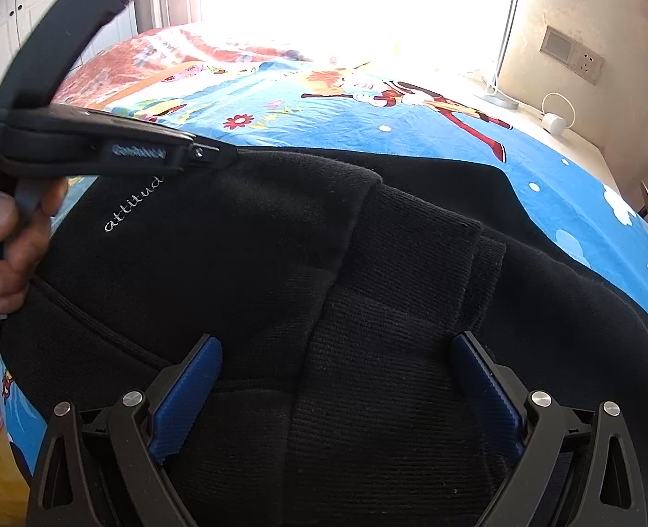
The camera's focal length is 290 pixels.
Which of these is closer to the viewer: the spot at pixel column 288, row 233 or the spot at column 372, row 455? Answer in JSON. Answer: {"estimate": "spot at column 372, row 455"}
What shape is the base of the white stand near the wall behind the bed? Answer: The base of the white stand is round and flat.
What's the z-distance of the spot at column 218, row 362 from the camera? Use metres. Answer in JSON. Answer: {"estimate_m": 0.098}
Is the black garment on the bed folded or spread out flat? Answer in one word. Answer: Folded
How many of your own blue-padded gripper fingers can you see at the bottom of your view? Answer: Two blue-padded gripper fingers are visible.
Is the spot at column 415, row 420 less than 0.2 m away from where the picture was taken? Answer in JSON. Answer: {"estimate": true}
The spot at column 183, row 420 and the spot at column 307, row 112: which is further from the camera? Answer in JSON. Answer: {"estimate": "spot at column 307, row 112"}
